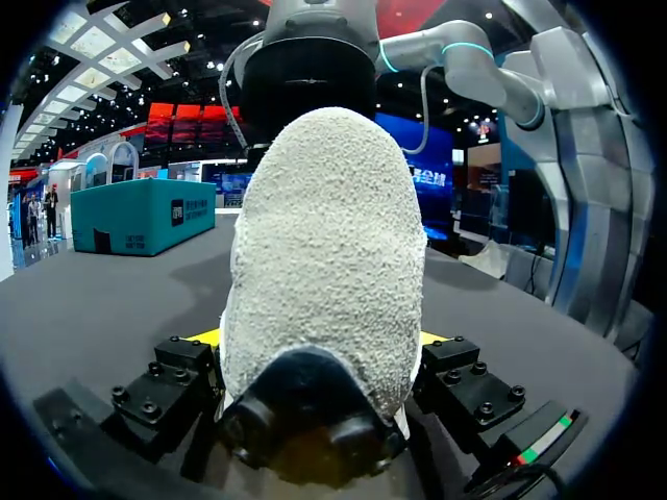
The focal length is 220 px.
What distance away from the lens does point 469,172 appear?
424.6 cm

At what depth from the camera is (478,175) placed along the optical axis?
155.68 inches

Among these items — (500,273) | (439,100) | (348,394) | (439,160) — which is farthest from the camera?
(439,100)

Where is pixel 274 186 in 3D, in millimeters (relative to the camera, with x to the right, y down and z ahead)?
(-15, -18, 62)

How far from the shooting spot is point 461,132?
4252 millimetres

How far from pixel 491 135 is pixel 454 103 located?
1302 mm

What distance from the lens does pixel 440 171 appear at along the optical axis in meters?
2.567

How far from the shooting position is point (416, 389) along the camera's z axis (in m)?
0.075

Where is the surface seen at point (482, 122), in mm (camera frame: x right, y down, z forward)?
(3663, -2942, 3532)

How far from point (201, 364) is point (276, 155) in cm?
7.8

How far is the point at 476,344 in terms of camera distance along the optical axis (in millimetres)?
142

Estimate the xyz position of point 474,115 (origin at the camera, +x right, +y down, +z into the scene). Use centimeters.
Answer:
(360.5, -321.3, 366.2)

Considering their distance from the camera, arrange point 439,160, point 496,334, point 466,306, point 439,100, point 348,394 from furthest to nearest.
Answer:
point 439,100, point 439,160, point 466,306, point 496,334, point 348,394

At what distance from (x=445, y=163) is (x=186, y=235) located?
10.222 ft

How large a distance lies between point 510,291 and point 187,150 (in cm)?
623.7

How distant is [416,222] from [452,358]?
53 millimetres

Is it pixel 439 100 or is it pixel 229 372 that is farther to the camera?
pixel 439 100

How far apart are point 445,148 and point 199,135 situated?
5.461 metres

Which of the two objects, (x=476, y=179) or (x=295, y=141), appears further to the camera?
(x=476, y=179)

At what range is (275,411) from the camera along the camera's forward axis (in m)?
0.043

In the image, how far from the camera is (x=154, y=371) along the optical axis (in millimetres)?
50

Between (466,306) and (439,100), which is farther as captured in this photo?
(439,100)

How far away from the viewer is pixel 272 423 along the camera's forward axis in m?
0.041
